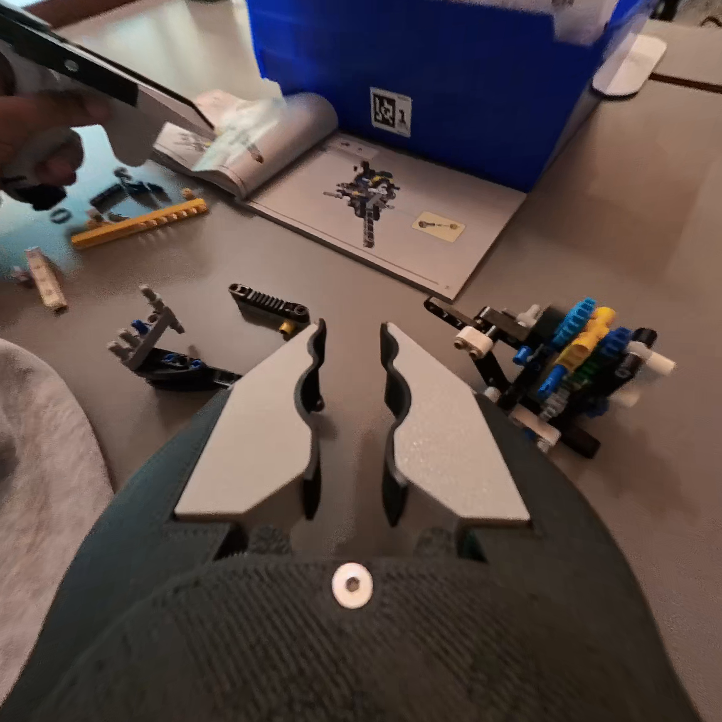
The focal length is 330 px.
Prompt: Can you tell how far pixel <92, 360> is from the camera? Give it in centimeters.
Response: Maybe 20.2 cm.

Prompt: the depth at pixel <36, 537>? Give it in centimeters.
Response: The depth is 15.4 cm.

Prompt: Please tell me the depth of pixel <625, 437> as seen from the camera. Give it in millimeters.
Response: Maybe 169 mm.

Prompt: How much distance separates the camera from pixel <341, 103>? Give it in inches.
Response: Approximately 11.8 in.

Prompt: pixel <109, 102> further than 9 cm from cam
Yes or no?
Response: Yes.

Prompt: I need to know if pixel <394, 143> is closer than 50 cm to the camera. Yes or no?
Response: Yes.

